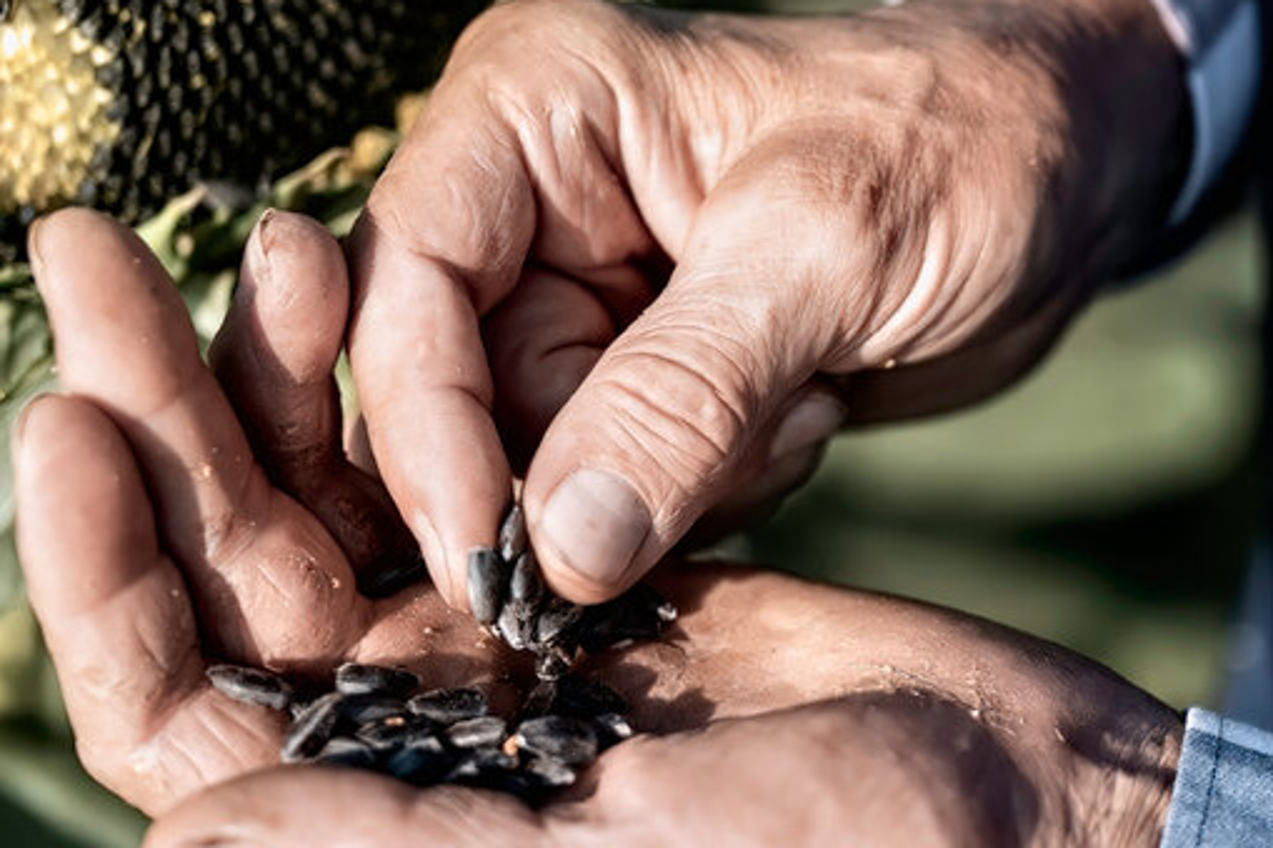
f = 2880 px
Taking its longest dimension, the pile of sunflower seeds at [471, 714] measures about seven centimetres.
